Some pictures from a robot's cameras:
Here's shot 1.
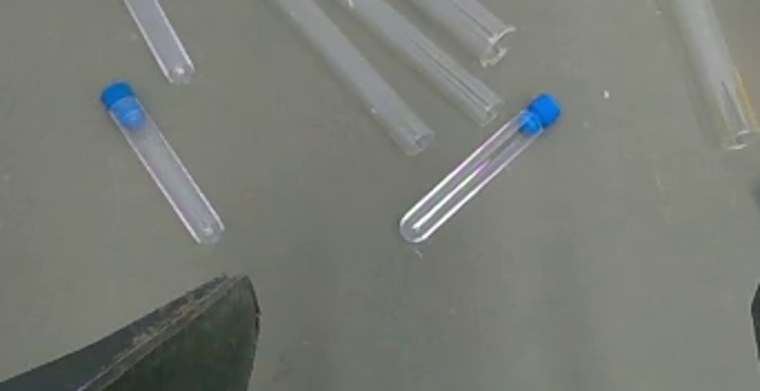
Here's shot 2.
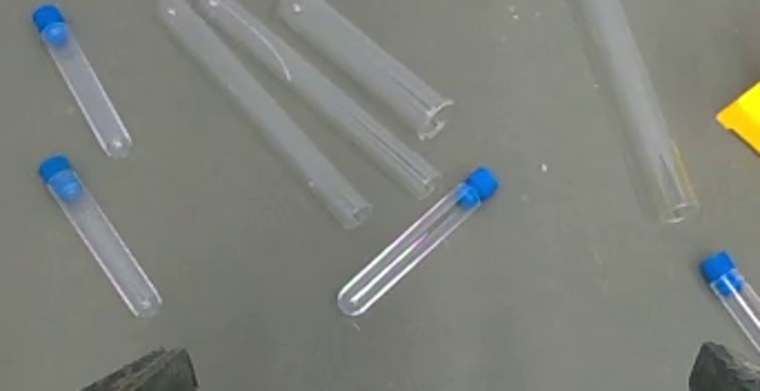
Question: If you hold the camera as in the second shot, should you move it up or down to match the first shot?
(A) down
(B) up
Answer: (A) down

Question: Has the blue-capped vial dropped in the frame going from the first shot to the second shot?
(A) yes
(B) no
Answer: (A) yes

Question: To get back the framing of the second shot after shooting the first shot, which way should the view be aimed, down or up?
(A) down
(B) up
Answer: (B) up

